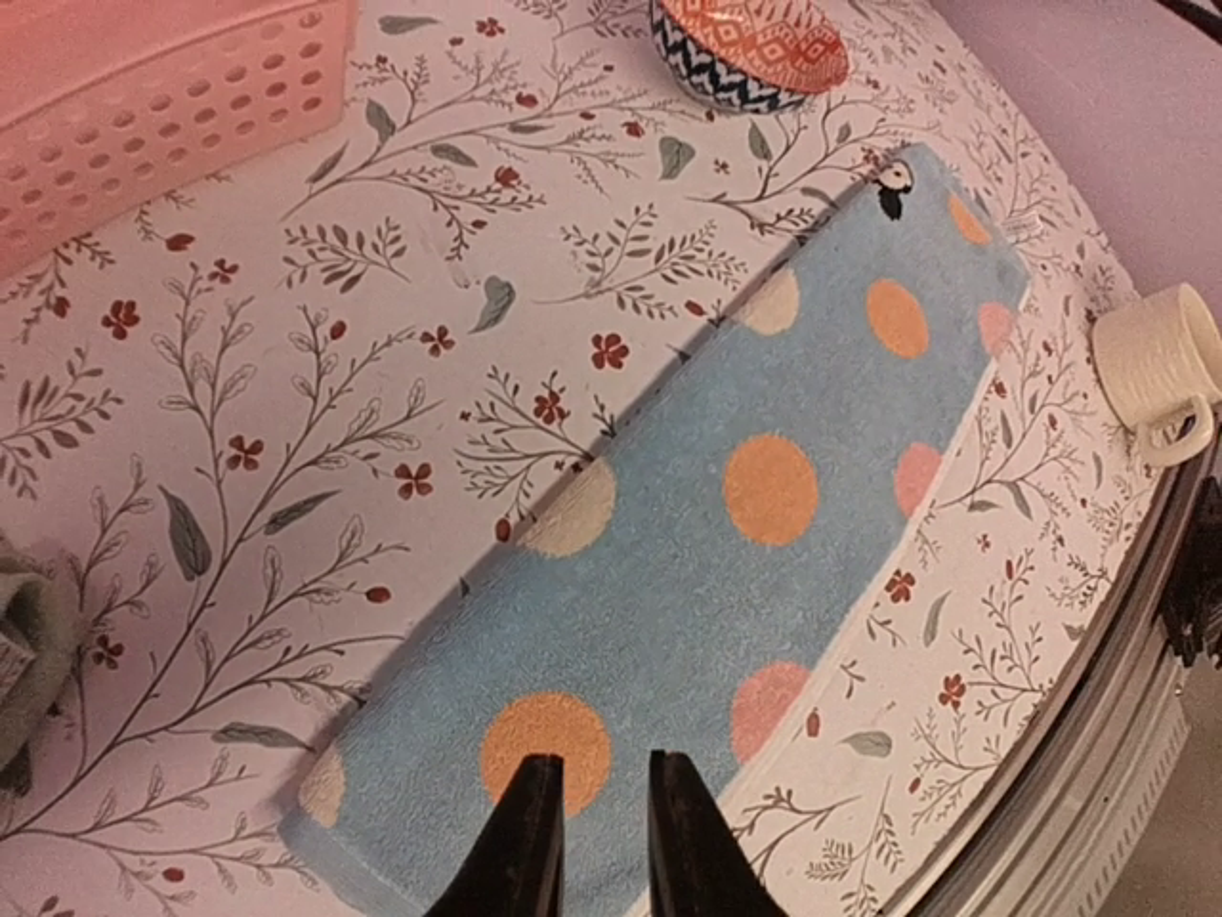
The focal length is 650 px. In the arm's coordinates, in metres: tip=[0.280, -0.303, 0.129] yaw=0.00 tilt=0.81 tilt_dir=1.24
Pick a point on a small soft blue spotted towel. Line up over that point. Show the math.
Small soft blue spotted towel: at (690, 577)
Where the gripper would land: (490, 710)
Gap right in the picture ≈ 0.073 m
Gap up in the picture ≈ 0.047 m
Picture right, in the arm's axes = (cos(yaw), sin(yaw)) = (cos(0.00), sin(0.00)) = (1.000, 0.000)
Picture up, in the arm's axes = (-sin(yaw), cos(yaw)) = (0.000, 1.000)
Move = gap right · picture right + gap up · picture up = 0.073 · (1.000, 0.000) + 0.047 · (0.000, 1.000) = (0.073, 0.047) m
Goal = tip + move = (0.280, -0.303) + (0.073, 0.047) = (0.353, -0.256) m
Distance to move = √(0.073² + 0.047²) = 0.087 m
Lined up before the move (within 0.02 m)? 0.087 ≥ 0.02, so no
